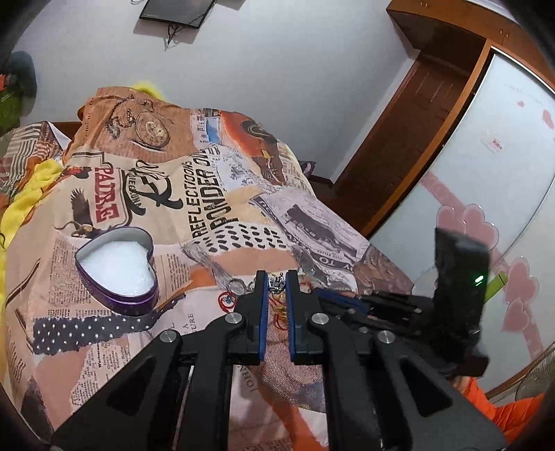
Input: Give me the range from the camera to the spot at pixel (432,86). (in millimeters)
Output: About 1295 mm
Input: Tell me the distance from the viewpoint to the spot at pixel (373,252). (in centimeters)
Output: About 42.9 cm
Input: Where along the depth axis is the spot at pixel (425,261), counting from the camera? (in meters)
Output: About 1.017 m
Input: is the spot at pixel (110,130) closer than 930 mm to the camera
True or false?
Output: True
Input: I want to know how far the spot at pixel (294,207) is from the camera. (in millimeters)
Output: About 454 mm
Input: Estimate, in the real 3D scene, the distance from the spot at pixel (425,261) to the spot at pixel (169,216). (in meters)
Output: About 1.279 m
